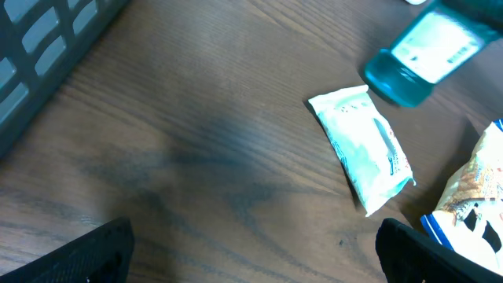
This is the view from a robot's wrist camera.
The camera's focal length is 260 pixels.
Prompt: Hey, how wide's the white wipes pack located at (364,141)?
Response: 6.0 cm

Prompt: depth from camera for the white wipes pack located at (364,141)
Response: 24.4 cm

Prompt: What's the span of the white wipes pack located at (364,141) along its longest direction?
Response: 11.9 cm

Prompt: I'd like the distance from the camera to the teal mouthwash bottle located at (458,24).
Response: 23.3 cm

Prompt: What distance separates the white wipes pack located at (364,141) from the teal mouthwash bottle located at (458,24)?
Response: 13.7 cm

